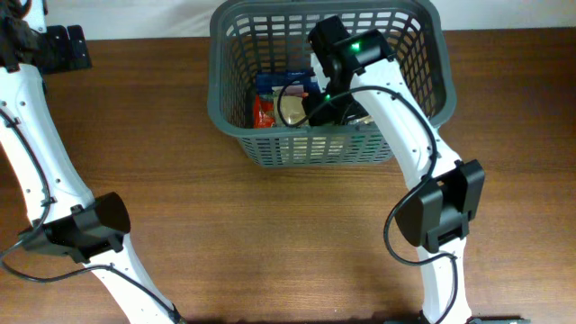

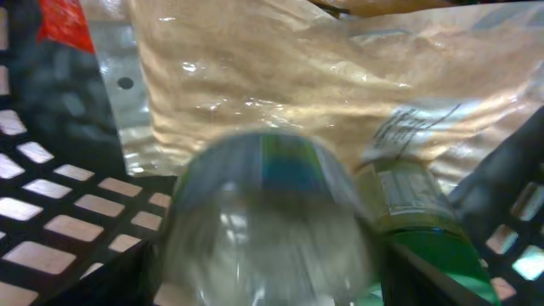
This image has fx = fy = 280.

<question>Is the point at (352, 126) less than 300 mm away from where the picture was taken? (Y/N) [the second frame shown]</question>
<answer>Y.</answer>
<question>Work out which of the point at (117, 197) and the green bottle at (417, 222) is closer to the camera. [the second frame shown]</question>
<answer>The green bottle at (417, 222).</answer>
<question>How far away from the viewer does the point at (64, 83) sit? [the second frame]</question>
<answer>Approx. 179 mm.</answer>
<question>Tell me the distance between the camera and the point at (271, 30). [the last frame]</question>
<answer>Approx. 124 mm.</answer>
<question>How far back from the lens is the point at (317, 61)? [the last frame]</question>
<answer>Approx. 133 mm.</answer>
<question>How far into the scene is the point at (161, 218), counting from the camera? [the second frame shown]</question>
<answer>Approx. 182 mm.</answer>
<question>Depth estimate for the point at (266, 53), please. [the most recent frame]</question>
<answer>Approx. 132 mm.</answer>
